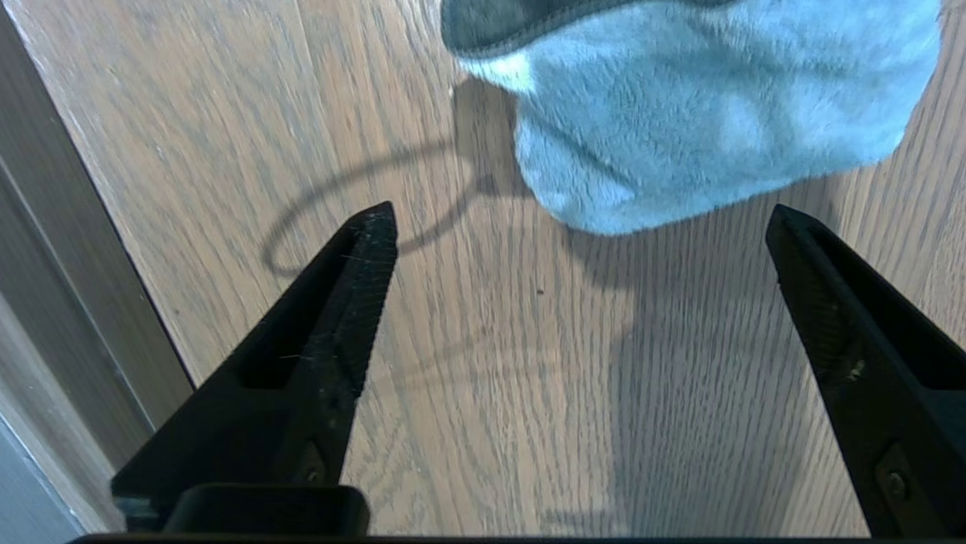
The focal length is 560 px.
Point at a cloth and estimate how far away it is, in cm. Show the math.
Position in the image: (715, 107)
Edges: (495, 85), (926, 85)
Size in the image = 926 − 495 = 431 px
Physical size ≈ 12.2 cm
Depth = focal length × physical size ÷ size in the image = 560 × 12.2 ÷ 431 = 15.9 cm
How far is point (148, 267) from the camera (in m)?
0.267
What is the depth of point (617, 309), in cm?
26.4
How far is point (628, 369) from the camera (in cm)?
28.3
